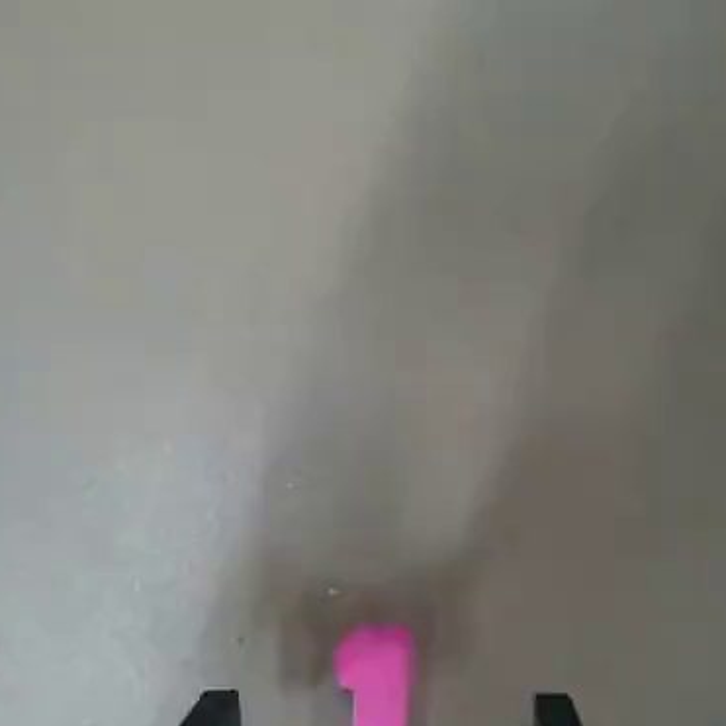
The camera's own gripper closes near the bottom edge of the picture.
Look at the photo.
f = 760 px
According to the wrist camera, the pink block at (376, 652) sits relative to the claw's center line at 0.012 m up.
Along the gripper's pointing direction, the pink block at (376, 652) lies ahead of the fingertips by 0.008 m.
